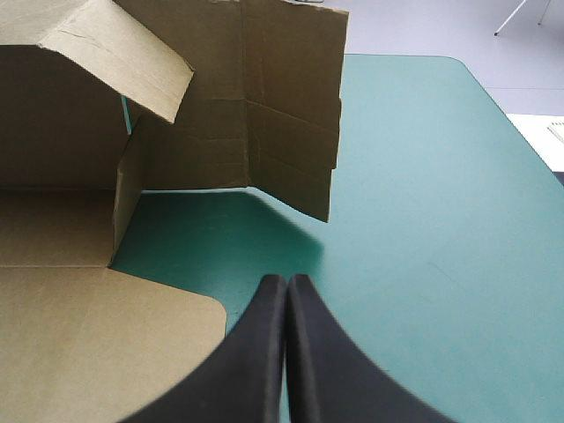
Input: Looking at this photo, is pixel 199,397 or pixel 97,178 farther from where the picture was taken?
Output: pixel 97,178
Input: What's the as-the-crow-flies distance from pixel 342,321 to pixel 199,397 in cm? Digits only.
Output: 26.5
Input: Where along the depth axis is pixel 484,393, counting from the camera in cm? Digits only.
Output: 27.9
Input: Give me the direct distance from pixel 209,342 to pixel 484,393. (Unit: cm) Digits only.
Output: 18.0
